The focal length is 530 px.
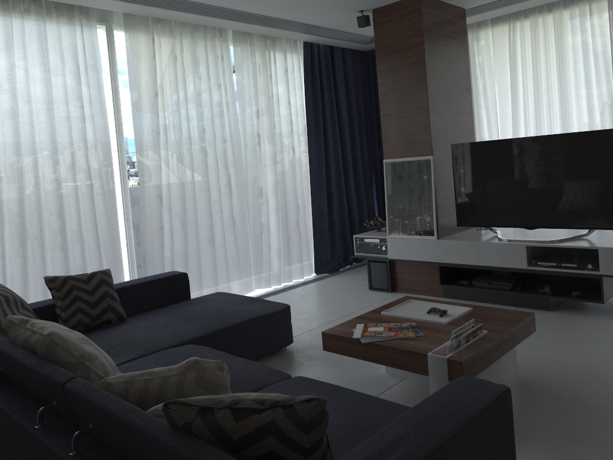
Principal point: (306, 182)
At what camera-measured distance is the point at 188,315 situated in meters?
3.33

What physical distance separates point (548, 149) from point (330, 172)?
2.58 m

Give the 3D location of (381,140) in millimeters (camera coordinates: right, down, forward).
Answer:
(920, -518, 6474)

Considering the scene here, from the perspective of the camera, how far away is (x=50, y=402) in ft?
5.90

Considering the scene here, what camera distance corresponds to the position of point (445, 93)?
4.62 m

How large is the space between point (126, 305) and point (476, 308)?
226cm

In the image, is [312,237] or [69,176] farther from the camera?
[312,237]

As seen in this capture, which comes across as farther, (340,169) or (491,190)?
(340,169)

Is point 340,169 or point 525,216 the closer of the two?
point 525,216

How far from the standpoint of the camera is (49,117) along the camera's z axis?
12.6ft

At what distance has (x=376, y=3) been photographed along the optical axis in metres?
4.57

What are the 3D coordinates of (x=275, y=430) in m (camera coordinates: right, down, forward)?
(-0.07, 0.56, 1.20)

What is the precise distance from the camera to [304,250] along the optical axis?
5.72 meters

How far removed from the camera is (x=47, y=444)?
1602mm

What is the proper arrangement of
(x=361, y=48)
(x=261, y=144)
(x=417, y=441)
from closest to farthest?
(x=417, y=441), (x=261, y=144), (x=361, y=48)

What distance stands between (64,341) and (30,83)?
2.53 m

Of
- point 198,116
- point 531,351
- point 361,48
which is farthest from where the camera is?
point 361,48

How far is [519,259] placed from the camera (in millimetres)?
3935

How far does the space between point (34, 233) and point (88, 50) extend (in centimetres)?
146

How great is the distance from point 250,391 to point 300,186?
3603 mm

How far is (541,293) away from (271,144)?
9.29 ft

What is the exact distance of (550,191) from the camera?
394 cm

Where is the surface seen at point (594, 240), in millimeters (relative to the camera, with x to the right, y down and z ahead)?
(2072, 414, 3800)
